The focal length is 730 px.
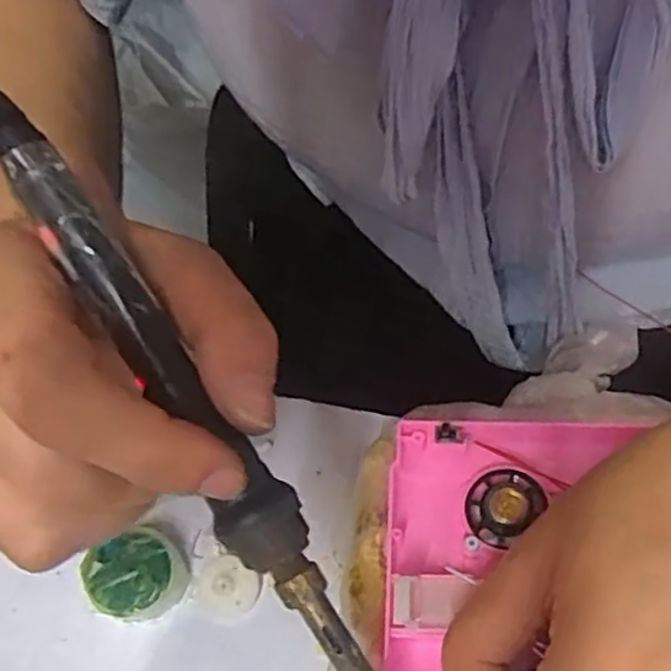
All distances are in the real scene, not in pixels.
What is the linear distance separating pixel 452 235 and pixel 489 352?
0.243ft

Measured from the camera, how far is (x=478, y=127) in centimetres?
25.7

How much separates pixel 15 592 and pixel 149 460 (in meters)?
0.16

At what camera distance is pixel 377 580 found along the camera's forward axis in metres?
0.23

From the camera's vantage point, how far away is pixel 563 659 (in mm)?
142

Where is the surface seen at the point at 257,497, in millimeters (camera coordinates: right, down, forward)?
(-19, 42, 186)

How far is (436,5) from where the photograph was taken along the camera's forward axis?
0.22m

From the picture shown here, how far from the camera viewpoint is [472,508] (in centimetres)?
24.2

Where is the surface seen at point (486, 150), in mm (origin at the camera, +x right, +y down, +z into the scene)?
(53, -60, 262)

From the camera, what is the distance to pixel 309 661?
0.25 metres

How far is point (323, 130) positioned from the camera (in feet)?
0.95

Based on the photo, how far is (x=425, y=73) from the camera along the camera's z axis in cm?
22.2

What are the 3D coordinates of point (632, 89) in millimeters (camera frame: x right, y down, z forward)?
(91, -72, 228)

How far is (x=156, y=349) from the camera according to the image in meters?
0.19

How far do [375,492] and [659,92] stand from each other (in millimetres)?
152

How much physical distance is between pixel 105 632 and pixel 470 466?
14.9 centimetres

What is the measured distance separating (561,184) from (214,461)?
0.15 m
